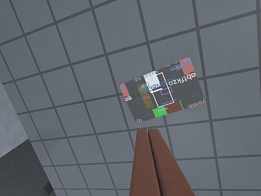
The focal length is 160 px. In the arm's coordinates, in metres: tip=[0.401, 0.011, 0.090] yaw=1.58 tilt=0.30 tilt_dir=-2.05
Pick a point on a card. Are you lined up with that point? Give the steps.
Card: pixel (163, 91)
Spot straight below the gripper: (161, 87)
Gap right in the image ≈ 0.002 m
Gap up in the image ≈ -0.006 m
Image right, in the arm's axes = (cos(yaw), sin(yaw)) = (cos(1.58), sin(1.58)) = (-0.009, 1.000)
Image up, in the arm's axes = (-sin(yaw), cos(yaw)) = (-1.000, -0.009)
Move = gap right × image right + gap up × image up = 0.002 × (-0.009, 1.000) + (-0.006) × (-1.000, -0.009) = (0.006, 0.002) m
Target = tip + move = (0.401, 0.011) + (0.006, 0.002) = (0.407, 0.013) m
Length of the move = √(0.006² + 0.002²) = 0.006 m
Lined up (within 0.02 m)? 0.006 < 0.02, so yes
